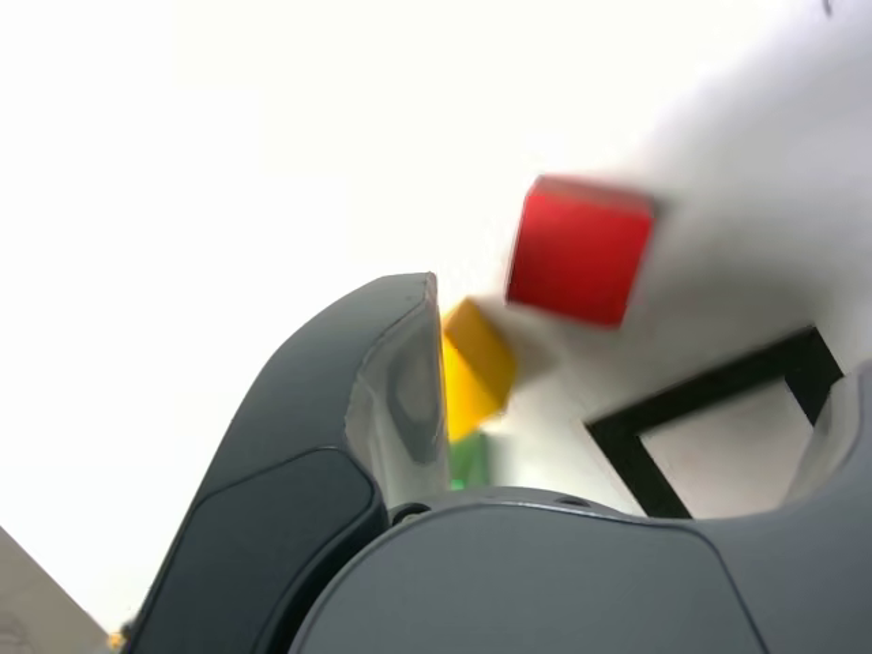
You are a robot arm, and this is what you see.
If columns are counted from the image's right edge, is the red cube @ [582, 232]'s column number minus the black strip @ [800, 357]'s positive or negative? positive
If the photo were a map with north at the top, would the red cube @ [582, 232] be north of the yellow cube @ [480, 367]? yes
To reach the red cube @ [582, 232] starting at the black strip, which would be the wrong way to move in the image, left or right? right
